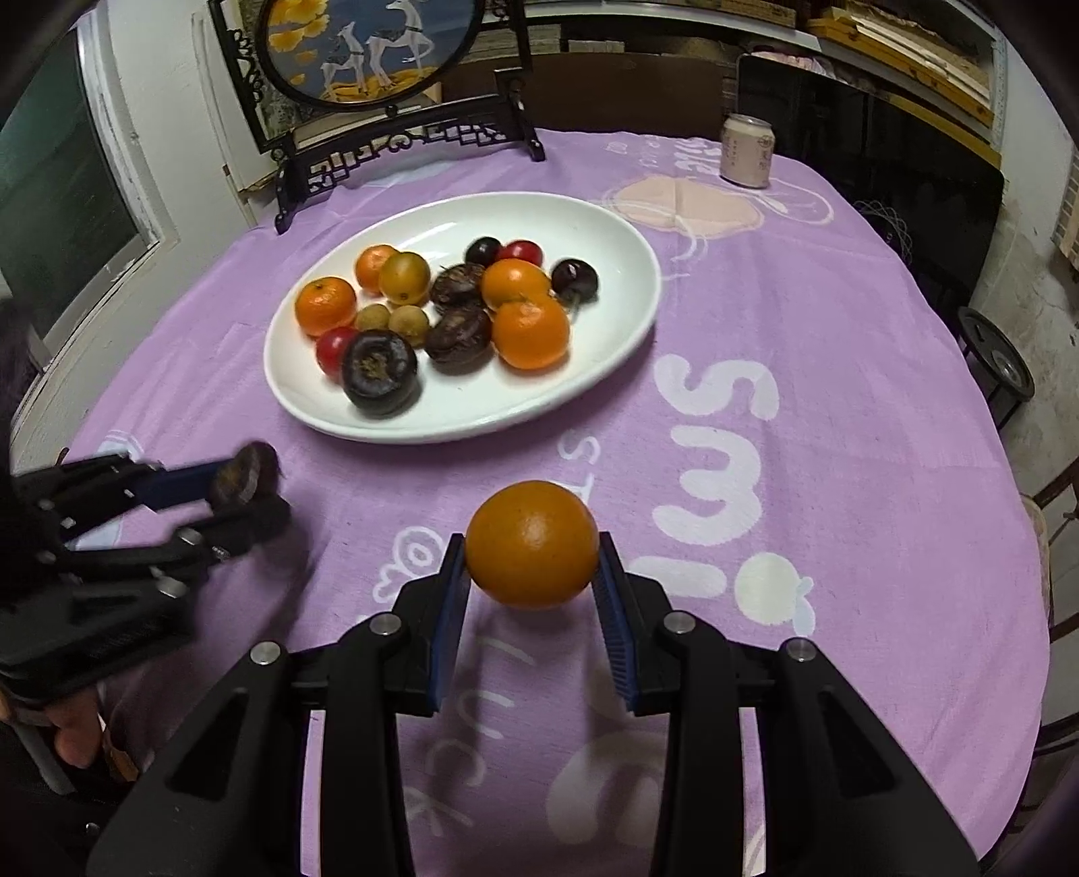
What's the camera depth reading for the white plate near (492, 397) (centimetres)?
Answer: 21.0 centimeters
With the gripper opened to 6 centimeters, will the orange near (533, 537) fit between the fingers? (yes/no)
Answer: yes
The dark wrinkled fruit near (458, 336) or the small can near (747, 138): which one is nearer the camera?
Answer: the dark wrinkled fruit
